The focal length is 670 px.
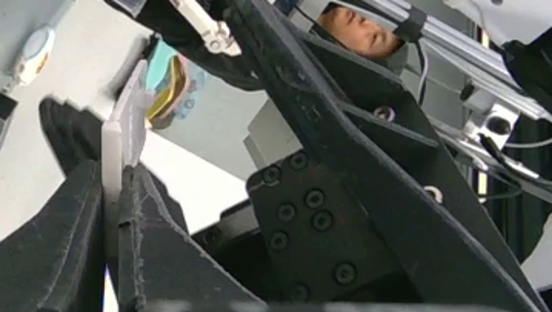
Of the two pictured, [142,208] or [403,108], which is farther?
[403,108]

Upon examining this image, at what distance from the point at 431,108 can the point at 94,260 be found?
828 millimetres

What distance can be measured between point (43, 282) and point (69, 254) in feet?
0.033

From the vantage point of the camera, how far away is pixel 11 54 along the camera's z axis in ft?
2.270

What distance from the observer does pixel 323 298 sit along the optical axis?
0.202 meters

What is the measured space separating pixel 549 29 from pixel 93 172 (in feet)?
1.271

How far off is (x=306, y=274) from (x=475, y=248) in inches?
2.17

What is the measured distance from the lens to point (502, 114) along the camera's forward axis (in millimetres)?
903

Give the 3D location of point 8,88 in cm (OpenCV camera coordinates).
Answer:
(-33.6, -8.4, 79.3)

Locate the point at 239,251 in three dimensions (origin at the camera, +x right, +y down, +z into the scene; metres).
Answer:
(-0.013, 0.032, 0.228)

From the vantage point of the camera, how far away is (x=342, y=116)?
162 millimetres

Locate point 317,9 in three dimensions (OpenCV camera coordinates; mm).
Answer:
(51, -189, 876)

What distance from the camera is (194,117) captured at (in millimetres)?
3143

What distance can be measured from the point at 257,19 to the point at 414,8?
728mm

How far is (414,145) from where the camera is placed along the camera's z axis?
196 millimetres

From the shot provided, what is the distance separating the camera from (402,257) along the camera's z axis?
0.169 metres

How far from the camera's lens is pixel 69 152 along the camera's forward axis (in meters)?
0.166

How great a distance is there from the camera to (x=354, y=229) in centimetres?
20.6

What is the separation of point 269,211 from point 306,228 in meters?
0.013
